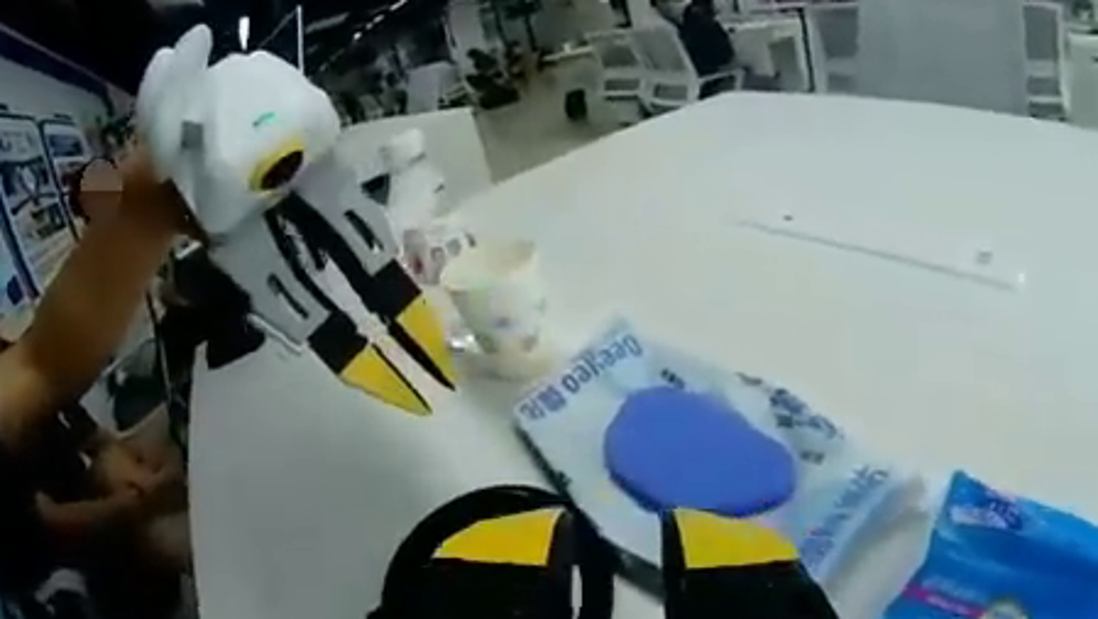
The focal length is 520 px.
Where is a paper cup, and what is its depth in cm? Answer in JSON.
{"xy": [507, 285], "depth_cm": 33.0}
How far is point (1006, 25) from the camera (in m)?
0.852
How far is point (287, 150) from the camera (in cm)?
16.5
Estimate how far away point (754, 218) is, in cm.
58.6
